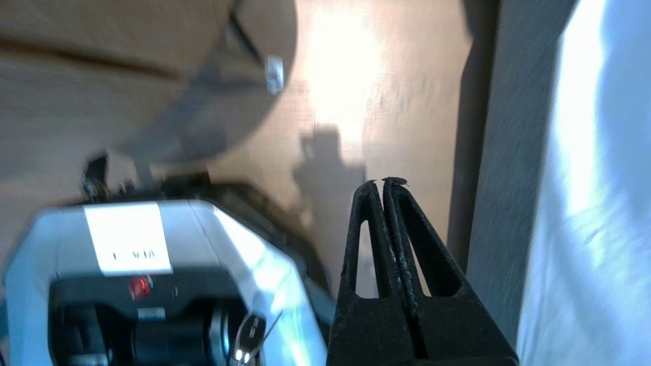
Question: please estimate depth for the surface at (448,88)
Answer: About 23.0 inches

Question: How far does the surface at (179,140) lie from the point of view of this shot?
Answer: About 24.7 inches

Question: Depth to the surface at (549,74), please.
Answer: About 14.8 inches

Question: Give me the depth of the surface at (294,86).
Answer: About 23.4 inches

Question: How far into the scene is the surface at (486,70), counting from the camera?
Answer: About 22.5 inches

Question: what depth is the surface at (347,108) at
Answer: About 23.8 inches

